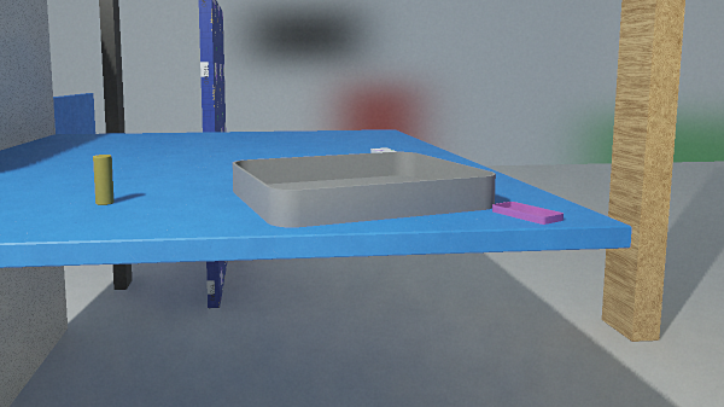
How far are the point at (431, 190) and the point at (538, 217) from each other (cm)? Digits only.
14.2
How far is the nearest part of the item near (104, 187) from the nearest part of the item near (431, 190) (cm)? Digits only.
18.9
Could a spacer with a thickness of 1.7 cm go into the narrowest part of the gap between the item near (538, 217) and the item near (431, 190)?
no
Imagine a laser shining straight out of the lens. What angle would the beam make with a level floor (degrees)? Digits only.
12
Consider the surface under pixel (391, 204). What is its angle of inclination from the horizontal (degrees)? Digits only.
90
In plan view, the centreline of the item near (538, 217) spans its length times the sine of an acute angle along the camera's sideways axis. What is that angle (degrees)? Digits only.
36
